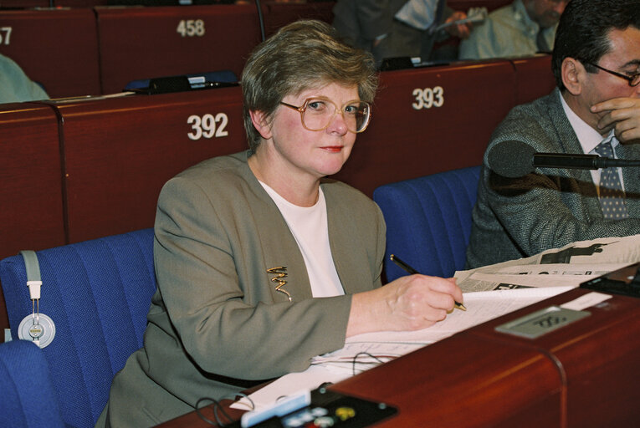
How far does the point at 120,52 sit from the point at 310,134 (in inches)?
116

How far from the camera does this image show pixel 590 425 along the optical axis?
41.0 inches

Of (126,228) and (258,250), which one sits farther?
(126,228)

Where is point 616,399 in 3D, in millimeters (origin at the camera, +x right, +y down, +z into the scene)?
(400, 252, 1075)

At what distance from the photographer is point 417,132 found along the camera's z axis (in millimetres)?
3199

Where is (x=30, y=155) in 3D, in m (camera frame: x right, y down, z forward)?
(-0.78, -0.16, 2.15)

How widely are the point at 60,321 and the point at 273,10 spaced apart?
3840 mm

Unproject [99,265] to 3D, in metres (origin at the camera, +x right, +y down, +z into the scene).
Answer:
(-0.50, 0.12, 1.80)

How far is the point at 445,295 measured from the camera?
1.46m

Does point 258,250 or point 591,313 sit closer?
point 591,313

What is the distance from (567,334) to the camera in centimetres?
105

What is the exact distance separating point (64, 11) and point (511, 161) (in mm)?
3272

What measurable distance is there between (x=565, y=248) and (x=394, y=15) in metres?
3.08

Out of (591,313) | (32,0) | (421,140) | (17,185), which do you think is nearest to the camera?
(591,313)

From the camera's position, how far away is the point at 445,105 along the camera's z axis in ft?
10.8

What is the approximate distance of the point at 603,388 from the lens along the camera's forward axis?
1054mm

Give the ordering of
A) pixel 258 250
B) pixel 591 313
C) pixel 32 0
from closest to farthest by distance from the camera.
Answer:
pixel 591 313 < pixel 258 250 < pixel 32 0

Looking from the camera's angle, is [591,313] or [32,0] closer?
[591,313]

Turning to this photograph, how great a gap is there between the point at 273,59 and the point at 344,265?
507 mm

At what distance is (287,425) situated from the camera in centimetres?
87

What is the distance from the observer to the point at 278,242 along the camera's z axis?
1.75 meters

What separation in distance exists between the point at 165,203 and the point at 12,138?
0.70m

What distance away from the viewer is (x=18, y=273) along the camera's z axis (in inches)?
65.2
